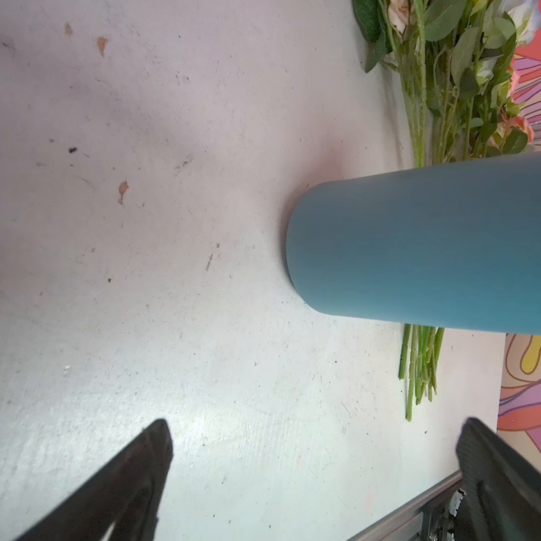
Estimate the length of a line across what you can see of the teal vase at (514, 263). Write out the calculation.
Physical span ≈ 7.6 cm
Edge pixels: (514, 156), (514, 332)
Span in pixels = 332 - 156 = 176 px
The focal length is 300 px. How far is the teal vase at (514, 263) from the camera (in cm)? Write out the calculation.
Distance from the camera = focal length · physical span / span in pixels = 300 · 7.6 / 176 = 13.0 cm
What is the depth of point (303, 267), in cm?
20.5
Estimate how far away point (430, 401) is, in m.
0.398
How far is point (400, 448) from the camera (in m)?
0.359
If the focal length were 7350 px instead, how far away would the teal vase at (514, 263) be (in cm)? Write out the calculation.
Distance from the camera = focal length · physical span / span in pixels = 7350 · 7.6 / 176 = 317.4 cm
